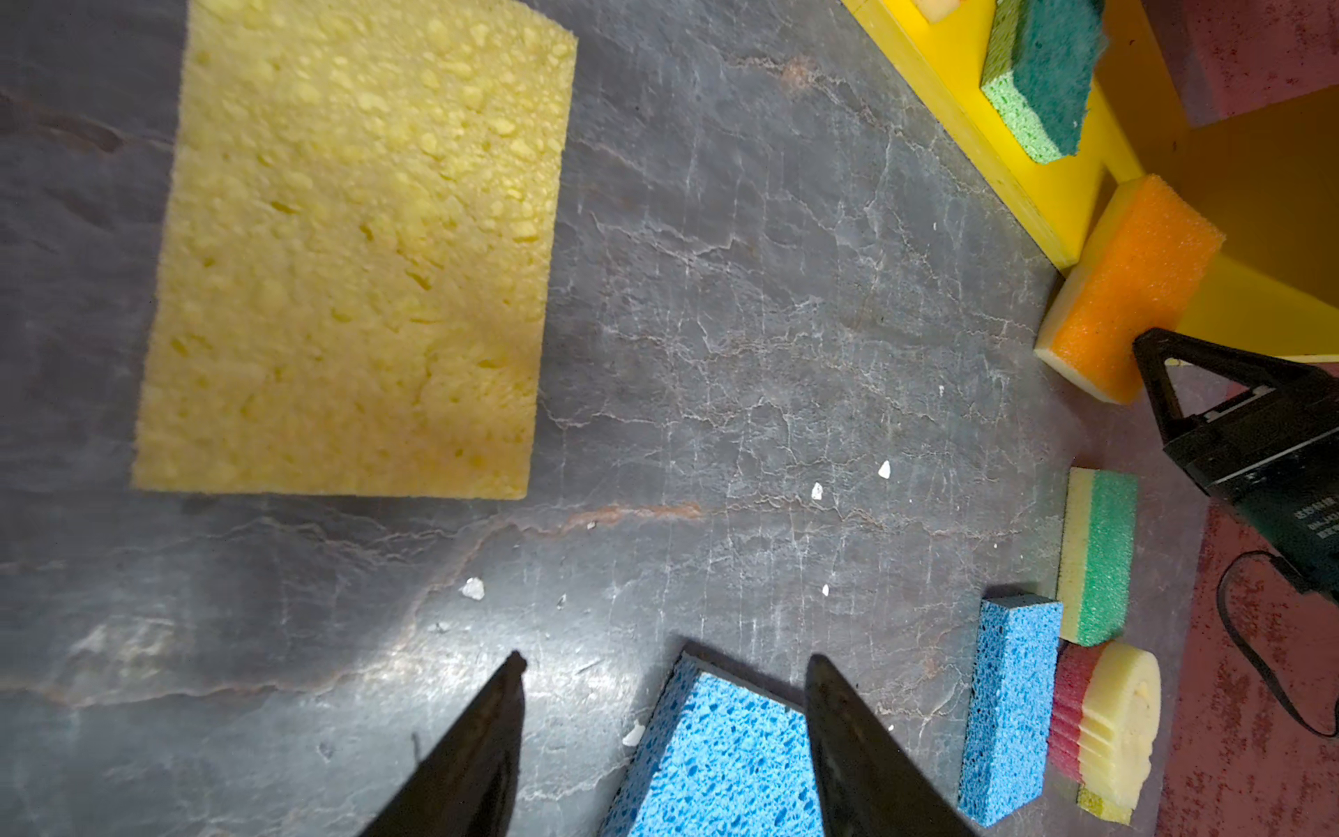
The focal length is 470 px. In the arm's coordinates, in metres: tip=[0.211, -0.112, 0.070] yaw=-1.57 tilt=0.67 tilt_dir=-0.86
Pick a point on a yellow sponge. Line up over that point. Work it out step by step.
Yellow sponge: at (354, 246)
Going straight down, the gripper lands at: (555, 578)
Error right in the picture ≈ -0.050 m
Error up in the picture ≈ 0.085 m
Picture right, in the arm's axes = (cos(yaw), sin(yaw)) = (cos(-1.57), sin(-1.57)) = (0.001, -1.000)
Picture up, in the arm's axes = (-sin(yaw), cos(yaw)) = (1.000, 0.001)
Move = error right * picture right + error up * picture up = -0.050 * (0.001, -1.000) + 0.085 * (1.000, 0.001) = (0.085, 0.050) m
Goal = tip + move = (0.211, -0.112) + (0.085, 0.050) = (0.296, -0.062) m
Length of the move = sqrt(0.085^2 + 0.050^2) = 0.099 m
Lined up to begin with (within 0.02 m)? 0.099 >= 0.02, so no
